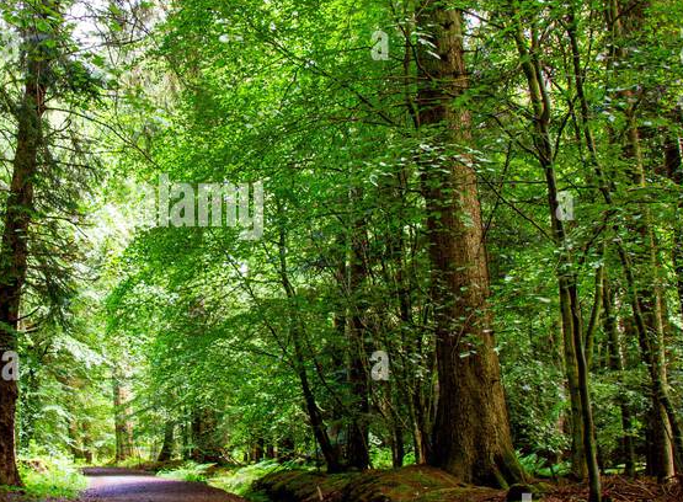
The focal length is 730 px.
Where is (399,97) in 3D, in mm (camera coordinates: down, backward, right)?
(-1862, -9313, 617)

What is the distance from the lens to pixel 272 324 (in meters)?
13.7

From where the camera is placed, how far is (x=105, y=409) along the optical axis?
3644 centimetres

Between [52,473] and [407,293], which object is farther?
[52,473]

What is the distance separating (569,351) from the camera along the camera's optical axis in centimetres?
641

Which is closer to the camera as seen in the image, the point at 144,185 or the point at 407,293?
the point at 407,293

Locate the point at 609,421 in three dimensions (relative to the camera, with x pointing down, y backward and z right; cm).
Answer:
(275, -1279, 412)

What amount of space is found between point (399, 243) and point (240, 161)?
3.73 meters

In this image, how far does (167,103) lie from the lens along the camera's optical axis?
50.8 feet

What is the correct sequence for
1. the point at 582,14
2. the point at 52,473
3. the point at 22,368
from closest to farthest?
the point at 582,14 → the point at 22,368 → the point at 52,473

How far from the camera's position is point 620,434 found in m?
13.0

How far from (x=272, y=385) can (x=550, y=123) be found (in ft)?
32.2

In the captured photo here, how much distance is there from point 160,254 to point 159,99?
413 centimetres

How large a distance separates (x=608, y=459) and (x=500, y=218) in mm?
10250

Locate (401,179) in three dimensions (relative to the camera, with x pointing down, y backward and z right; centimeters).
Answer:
(-91, -974, 68)

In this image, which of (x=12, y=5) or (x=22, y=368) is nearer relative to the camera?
(x=12, y=5)

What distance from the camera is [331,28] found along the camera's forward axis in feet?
33.7

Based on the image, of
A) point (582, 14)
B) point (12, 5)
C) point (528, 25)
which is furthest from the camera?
point (582, 14)

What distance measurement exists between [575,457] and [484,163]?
22.7 feet

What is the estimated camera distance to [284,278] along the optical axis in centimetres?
1346

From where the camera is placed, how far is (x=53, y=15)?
4385 mm

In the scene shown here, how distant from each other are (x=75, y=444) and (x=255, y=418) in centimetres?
2306

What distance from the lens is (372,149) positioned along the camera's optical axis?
27.5 feet
